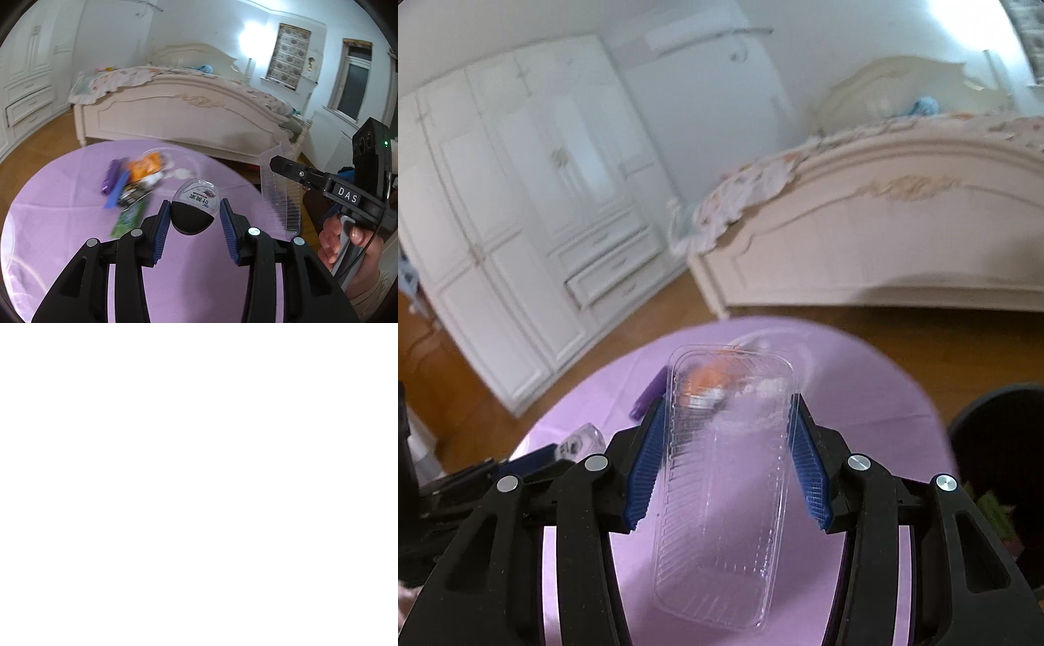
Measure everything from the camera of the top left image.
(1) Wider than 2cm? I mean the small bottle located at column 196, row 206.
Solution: Yes.
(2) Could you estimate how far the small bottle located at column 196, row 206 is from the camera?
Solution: 11.7cm.
